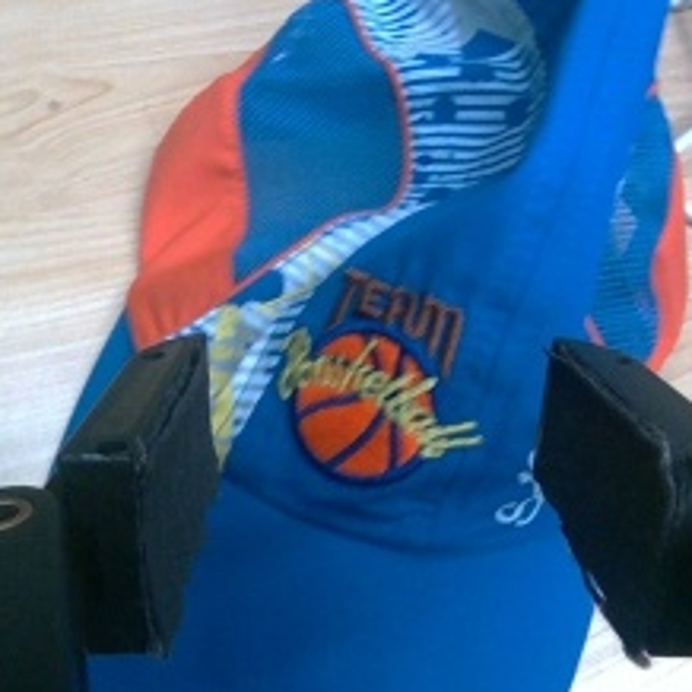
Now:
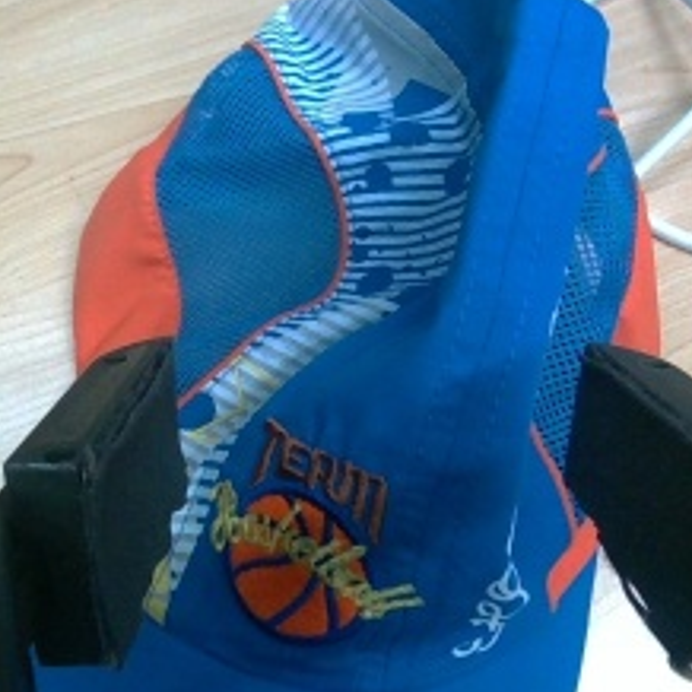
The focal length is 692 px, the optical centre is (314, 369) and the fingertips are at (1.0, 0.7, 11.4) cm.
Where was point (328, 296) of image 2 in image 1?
[393, 204]
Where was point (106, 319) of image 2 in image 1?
[175, 221]
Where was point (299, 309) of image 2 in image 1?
[367, 211]
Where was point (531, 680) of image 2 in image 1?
[559, 572]
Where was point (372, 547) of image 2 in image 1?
[443, 380]
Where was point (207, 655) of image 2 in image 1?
[265, 502]
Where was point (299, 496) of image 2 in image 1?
[376, 333]
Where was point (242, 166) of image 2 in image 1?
[320, 90]
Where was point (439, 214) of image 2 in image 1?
[499, 143]
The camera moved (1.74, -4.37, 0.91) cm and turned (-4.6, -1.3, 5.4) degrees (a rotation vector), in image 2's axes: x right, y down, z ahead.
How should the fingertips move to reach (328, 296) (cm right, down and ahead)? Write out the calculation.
Same point in image 1: (393, 204)
Lens distortion: small
With the camera's turn undone = (393, 204) rotated by (4.6, 1.3, -5.4) degrees = (392, 136)
Parallax in y = 136 - 296 = -160 px
Pixels from centre = 136 - 369 = -233 px
Depth = (focal length × move down - pixels from centre × move ahead) / parallax = (692 × (-4.37) - (-233) × 0.91) / (-160) = (-3024.04 - (-212.03)) / (-160) = -2812.01 / (-160) = 17.6 cm
Right of the camera = (x - centre x) × depth / focal length = (328 - 314) × 17.6 / 692 = 0.4 cm
Down from the camera = (y - centre y) × depth / focal length = (296 - 369) × 17.6 / 692 = -1.9 cm
From the fingertips = (right, down, depth) - fingertips = (0.4, -1.9, 17.6) - (1.0, 0.7, 11.4) = (-0.6, -2.6, 6.2) cm
Would closing now pinch that exact spot? no
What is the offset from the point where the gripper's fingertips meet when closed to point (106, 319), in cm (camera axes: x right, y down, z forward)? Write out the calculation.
Same point in image 1: (175, 221)
Lens distortion: small
With the camera's turn undone = (175, 221) rotated by (4.6, 1.3, -5.4) degrees = (173, 176)
Parallax in y = 176 - 319 = -143 px
Pixels from centre = 176 - 369 = -193 px
Depth = (focal length × move down - pixels from centre × move ahead) / parallax = (692 × (-4.37) - (-193) × 0.91) / (-143) = (-3024.04 - (-175.63)) / (-143) = -2848.41 / (-143) = 19.9 cm
Right of the camera = (x - centre x) × depth / focal length = (106 - 314) × 19.9 / 692 = -6.0 cm
Down from the camera = (y - centre y) × depth / focal length = (319 - 369) × 19.9 / 692 = -1.4 cm
From the fingertips = (right, down, depth) - fingertips = (-6.0, -1.4, 19.9) - (1.0, 0.7, 11.4) = (-7.0, -2.1, 8.5) cm
Would closing now pinch that exact spot? no
